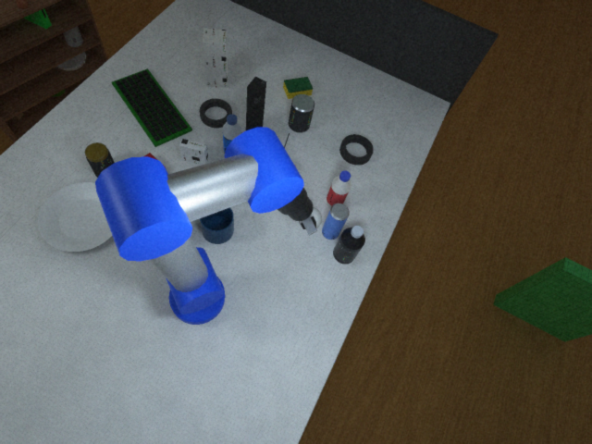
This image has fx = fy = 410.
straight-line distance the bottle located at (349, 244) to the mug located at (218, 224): 382 mm
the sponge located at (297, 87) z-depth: 1439 mm
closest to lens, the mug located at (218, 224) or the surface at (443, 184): the mug located at (218, 224)
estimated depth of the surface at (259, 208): 753 mm
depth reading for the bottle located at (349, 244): 1098 mm
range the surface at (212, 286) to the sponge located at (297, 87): 820 mm
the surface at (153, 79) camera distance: 1401 mm
